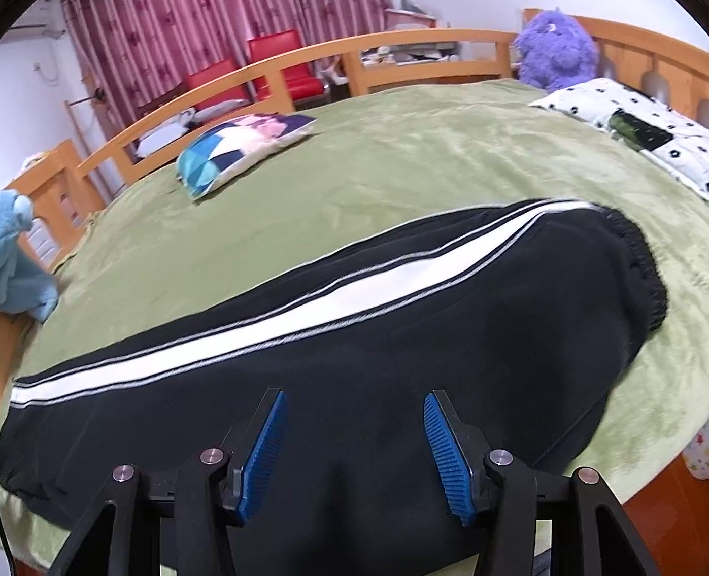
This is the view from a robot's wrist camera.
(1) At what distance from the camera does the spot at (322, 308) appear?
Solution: Estimated at 27.6 centimeters.
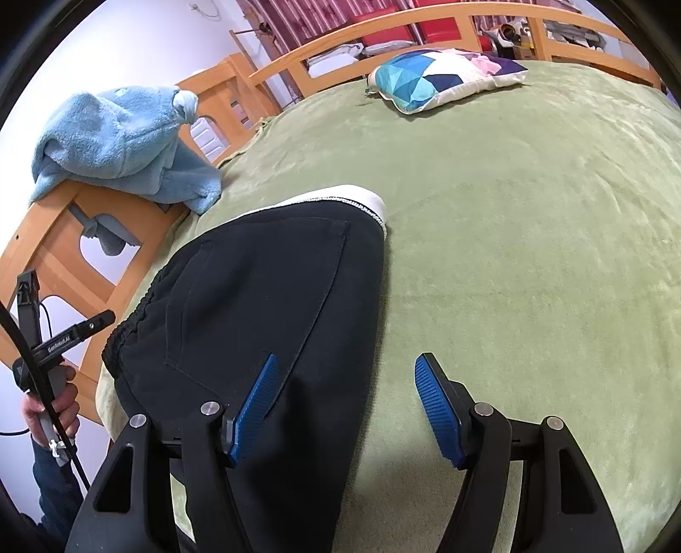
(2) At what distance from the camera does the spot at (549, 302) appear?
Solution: Estimated at 15.1 centimeters.
